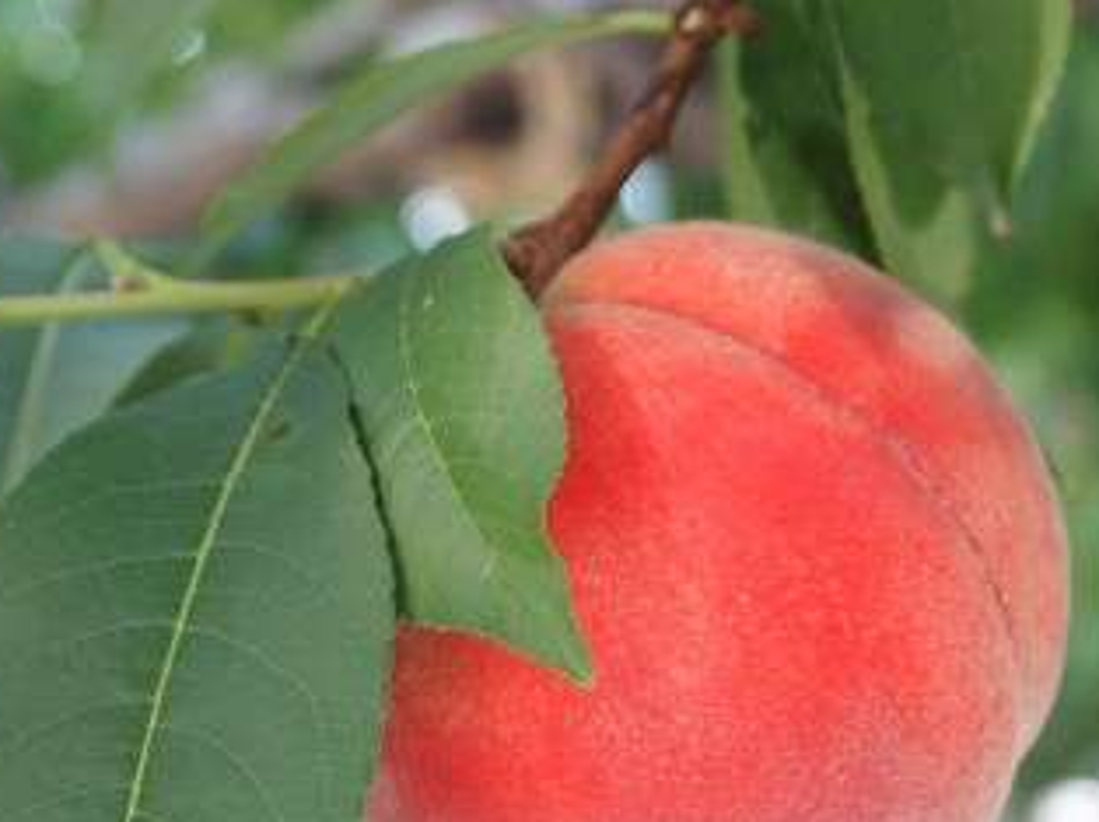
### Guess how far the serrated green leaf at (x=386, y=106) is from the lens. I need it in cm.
About 38.3 cm.

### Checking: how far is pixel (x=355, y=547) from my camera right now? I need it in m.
About 0.296 m.

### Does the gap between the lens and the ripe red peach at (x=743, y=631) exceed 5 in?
Yes.

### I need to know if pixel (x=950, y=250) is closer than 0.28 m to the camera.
No.

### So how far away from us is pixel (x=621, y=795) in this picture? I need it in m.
About 0.304 m.

